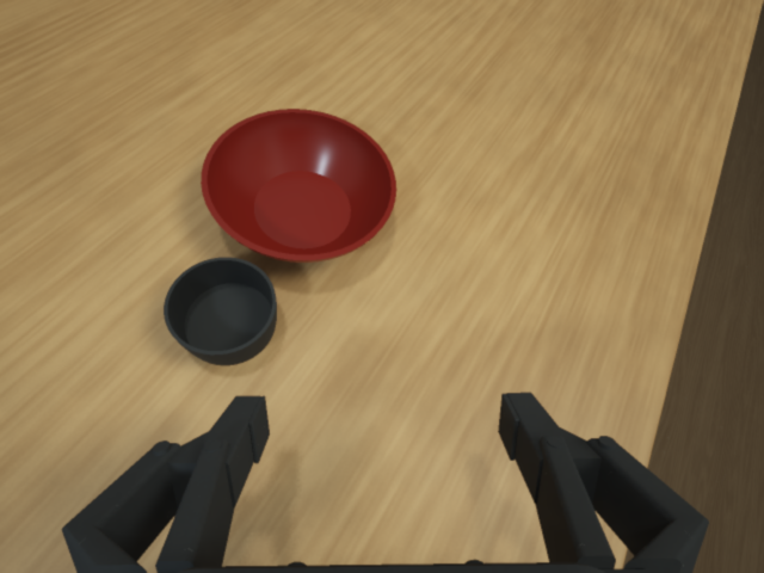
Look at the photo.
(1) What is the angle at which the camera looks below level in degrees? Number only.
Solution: 62
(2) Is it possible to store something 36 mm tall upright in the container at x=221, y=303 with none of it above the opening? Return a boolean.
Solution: False
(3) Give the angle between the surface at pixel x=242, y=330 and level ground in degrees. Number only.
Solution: 0
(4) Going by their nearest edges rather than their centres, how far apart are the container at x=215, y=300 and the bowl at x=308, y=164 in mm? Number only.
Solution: 7
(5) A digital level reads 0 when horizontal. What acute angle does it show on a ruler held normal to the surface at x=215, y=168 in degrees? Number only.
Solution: 24
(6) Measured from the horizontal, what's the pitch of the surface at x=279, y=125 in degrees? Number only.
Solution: 62
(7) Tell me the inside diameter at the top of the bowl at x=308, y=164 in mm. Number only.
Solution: 109
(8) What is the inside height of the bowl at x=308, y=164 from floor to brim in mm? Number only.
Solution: 31
